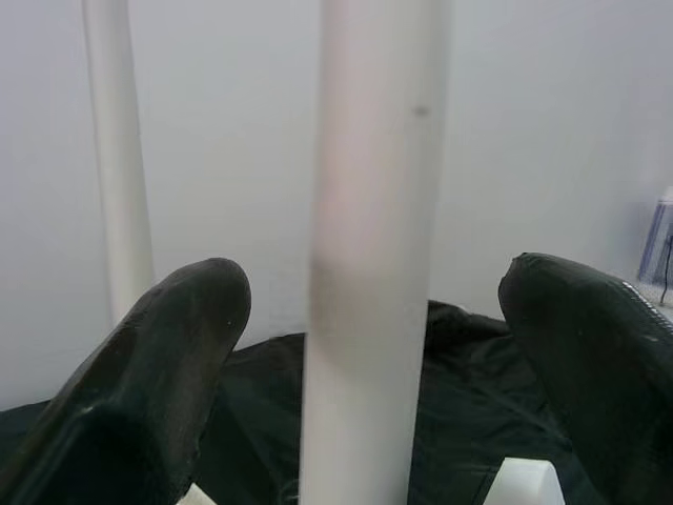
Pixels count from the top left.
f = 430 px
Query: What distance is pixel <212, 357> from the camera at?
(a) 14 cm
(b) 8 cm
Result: (b) 8 cm
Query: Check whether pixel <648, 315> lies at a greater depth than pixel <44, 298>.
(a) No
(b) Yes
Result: (a) No
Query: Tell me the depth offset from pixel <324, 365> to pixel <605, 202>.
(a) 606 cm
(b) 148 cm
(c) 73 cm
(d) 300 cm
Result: (c) 73 cm
